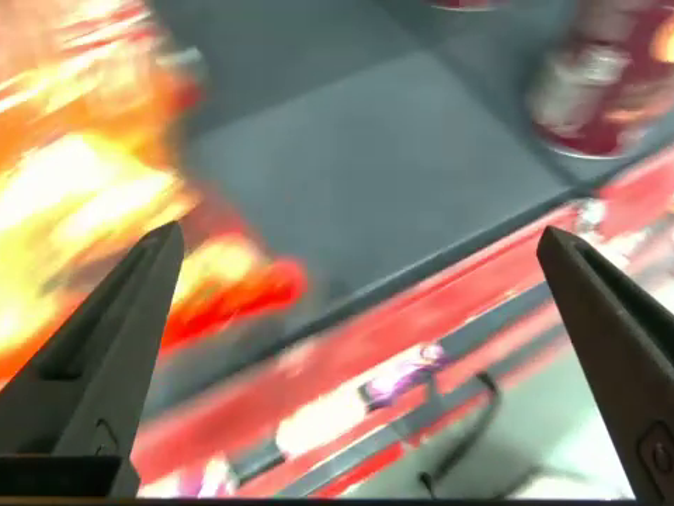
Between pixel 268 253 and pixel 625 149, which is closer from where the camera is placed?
pixel 268 253

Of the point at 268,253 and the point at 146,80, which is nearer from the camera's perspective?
the point at 146,80

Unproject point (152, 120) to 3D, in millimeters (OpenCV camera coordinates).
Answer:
(-77, -55, 194)

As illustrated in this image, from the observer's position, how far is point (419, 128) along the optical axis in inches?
11.07

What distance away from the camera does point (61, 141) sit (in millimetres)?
177

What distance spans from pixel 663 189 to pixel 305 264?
8.54 inches

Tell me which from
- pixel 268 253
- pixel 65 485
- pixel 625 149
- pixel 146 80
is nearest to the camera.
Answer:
pixel 65 485

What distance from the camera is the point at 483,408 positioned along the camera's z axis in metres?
1.068

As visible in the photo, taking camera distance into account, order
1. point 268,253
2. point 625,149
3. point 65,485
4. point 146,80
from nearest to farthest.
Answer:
point 65,485
point 146,80
point 268,253
point 625,149

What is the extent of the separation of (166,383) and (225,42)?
0.231m

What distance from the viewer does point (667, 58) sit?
8.73 inches

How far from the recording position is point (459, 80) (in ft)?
0.992

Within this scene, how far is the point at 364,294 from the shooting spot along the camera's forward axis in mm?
224

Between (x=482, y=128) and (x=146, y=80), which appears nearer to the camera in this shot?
(x=146, y=80)

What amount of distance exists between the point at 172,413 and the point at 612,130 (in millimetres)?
266

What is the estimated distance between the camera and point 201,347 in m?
0.208

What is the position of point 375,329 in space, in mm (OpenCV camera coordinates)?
(19, 38, 227)

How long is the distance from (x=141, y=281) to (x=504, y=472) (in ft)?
3.646

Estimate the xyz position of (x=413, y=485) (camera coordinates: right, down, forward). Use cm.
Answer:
(16.3, 49.5, 98.4)

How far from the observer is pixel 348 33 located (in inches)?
12.82

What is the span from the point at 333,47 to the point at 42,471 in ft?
1.013

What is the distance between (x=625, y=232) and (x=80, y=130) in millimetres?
296

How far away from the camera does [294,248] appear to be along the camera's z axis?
237 millimetres
